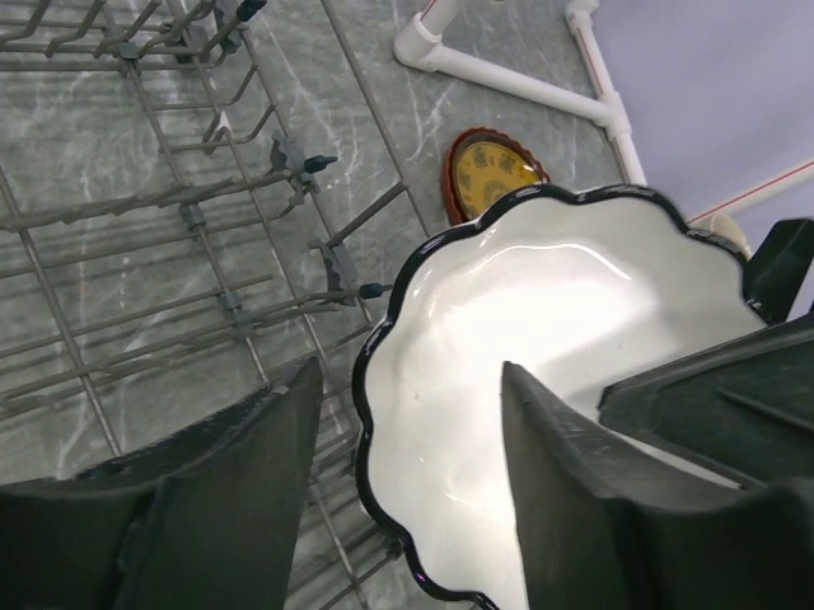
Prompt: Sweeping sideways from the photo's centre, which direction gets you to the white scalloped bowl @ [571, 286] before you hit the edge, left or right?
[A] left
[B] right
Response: [B]

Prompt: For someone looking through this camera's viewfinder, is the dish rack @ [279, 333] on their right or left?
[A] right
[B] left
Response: [B]

